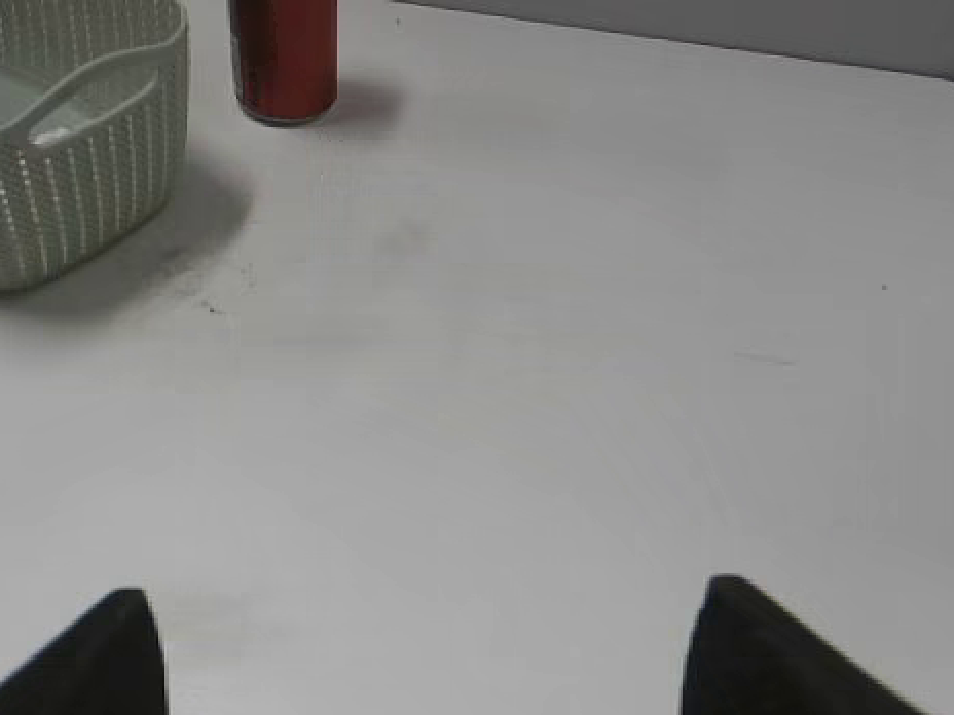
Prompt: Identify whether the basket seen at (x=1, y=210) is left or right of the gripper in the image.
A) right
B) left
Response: B

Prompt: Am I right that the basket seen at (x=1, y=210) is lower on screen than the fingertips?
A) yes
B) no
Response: B

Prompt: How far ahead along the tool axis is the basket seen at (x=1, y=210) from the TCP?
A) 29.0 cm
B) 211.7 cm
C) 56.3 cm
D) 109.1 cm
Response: A

